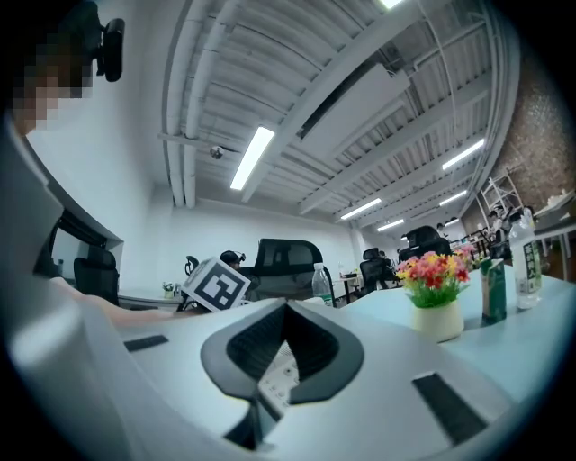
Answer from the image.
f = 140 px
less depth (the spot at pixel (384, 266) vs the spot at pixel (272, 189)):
The spot at pixel (384, 266)
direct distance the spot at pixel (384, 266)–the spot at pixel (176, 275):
3.7 m
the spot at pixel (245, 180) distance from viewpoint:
2.0 m
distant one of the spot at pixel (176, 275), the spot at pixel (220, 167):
The spot at pixel (220, 167)
